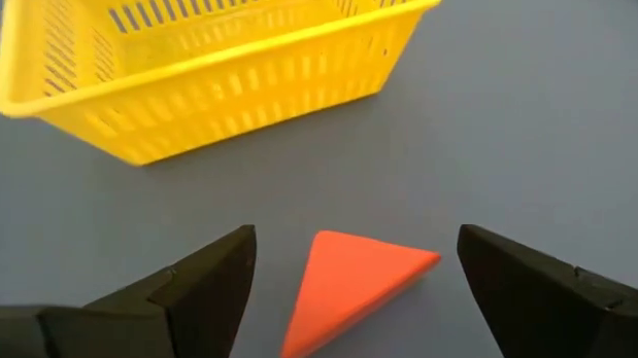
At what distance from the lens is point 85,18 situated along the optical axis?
0.160 meters

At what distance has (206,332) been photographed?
72 mm

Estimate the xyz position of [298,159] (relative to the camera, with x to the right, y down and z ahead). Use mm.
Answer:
(-9, -9, 153)

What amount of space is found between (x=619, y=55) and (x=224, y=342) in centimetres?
24.2

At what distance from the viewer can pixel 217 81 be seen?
11.7cm

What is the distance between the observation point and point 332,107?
0.549 ft

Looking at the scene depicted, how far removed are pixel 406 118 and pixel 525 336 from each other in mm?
110

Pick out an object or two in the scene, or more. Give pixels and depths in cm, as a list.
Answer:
- yellow tray (200, 65): 10.7 cm
- salmon-pink triangle block (350, 287): 9.7 cm

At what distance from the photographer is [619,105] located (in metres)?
0.165

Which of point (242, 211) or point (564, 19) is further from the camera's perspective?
point (564, 19)

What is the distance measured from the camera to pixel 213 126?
142 millimetres

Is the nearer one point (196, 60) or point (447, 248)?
point (196, 60)

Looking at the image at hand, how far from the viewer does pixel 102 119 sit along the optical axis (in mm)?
114

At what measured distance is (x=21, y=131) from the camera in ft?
0.536

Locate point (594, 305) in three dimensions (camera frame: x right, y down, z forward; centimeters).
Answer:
(4.9, 2.2, 5.8)

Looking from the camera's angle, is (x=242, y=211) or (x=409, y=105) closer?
(x=242, y=211)

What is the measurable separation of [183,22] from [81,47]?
0.059m
